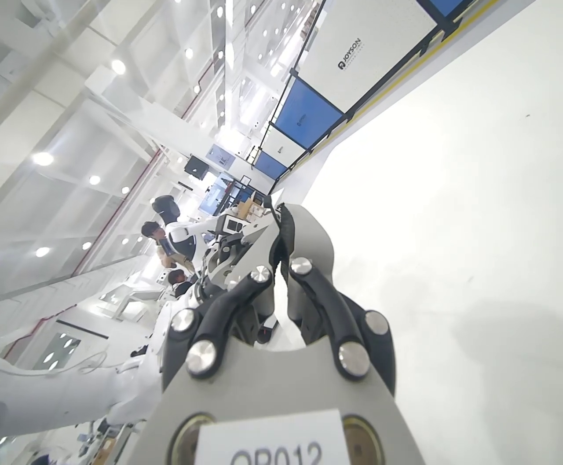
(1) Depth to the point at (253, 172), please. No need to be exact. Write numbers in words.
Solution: Four hundred sixty-six centimetres
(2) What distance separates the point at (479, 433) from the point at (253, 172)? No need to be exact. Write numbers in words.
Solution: Four hundred eighty centimetres
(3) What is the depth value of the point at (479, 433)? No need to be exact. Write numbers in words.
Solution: Twelve centimetres
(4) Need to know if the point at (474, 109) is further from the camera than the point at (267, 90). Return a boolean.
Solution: False
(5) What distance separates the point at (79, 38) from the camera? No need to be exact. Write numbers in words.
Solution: Three hundred twenty-four centimetres
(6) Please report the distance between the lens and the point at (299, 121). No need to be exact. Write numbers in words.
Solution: Three hundred forty-five centimetres
